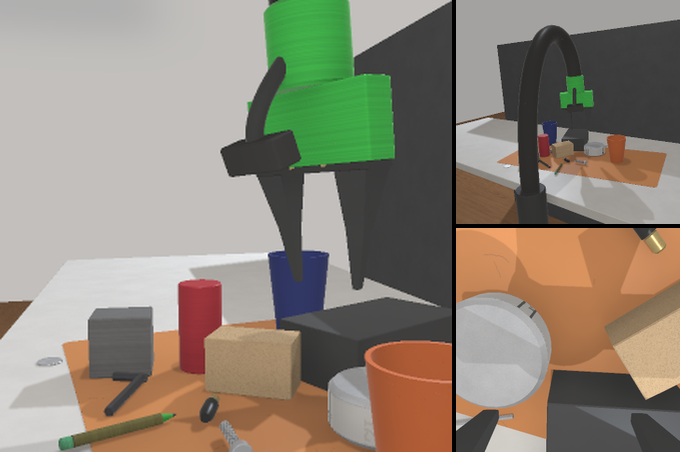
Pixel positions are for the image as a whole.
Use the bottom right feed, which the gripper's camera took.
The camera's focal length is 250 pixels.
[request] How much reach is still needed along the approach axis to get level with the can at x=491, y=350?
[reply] 6.7 cm in the pointing direction.
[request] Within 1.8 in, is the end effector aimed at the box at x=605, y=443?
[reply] No.
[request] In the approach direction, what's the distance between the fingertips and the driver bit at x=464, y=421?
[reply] Roughly 10.6 cm.
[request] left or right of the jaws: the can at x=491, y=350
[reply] left
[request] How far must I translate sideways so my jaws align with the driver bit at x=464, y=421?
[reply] 9.5 cm to the left, roughly.
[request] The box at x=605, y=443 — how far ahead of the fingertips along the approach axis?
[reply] Close to 5.1 cm.
